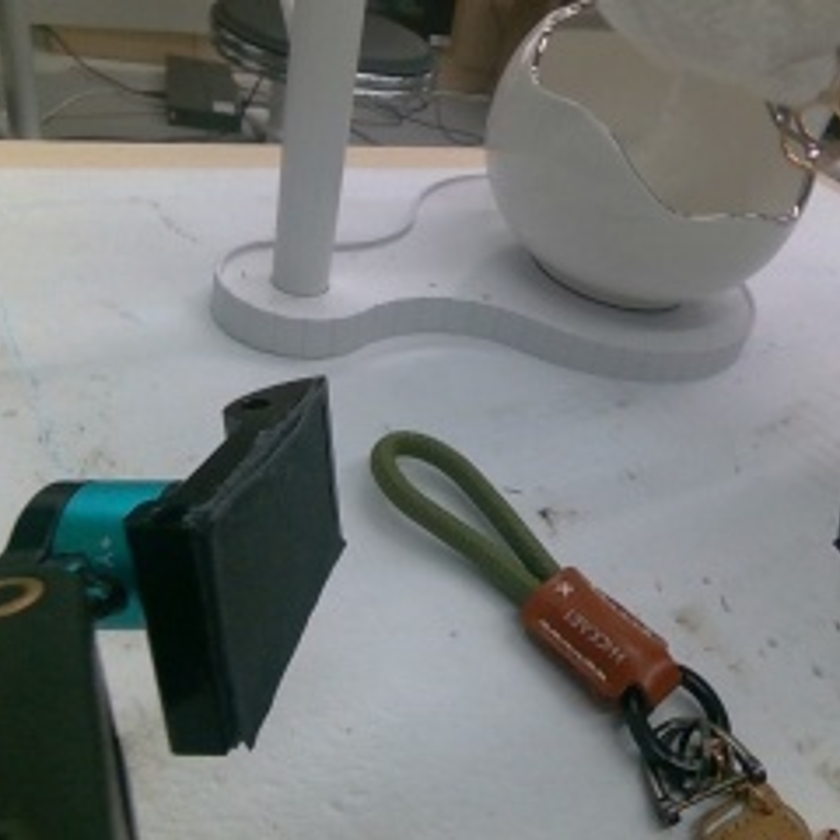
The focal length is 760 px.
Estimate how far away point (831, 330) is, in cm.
41.3
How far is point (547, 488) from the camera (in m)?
0.240
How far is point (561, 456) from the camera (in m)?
0.255
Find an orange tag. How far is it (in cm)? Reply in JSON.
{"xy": [610, 649], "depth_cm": 18.0}
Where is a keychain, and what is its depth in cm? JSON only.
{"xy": [701, 768], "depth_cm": 16.8}
